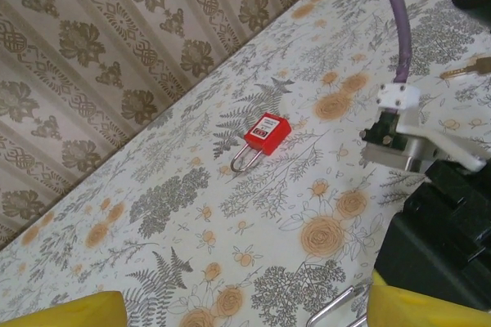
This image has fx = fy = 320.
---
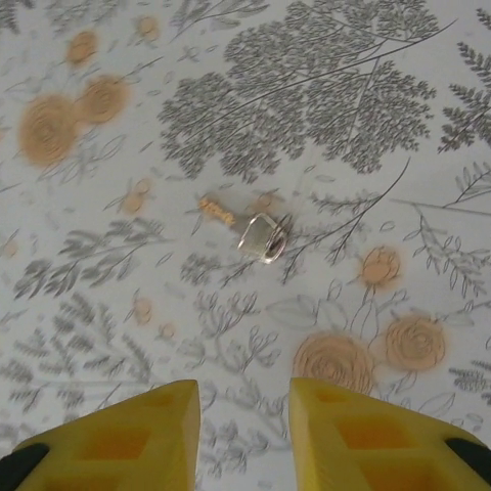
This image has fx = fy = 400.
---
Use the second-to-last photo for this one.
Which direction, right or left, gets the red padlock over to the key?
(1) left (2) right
(2) right
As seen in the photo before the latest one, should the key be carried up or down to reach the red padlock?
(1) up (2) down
(2) down
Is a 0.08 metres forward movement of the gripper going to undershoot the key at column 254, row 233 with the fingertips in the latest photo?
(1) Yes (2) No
(1) Yes
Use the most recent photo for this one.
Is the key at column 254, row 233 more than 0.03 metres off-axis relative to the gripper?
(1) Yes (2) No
(2) No
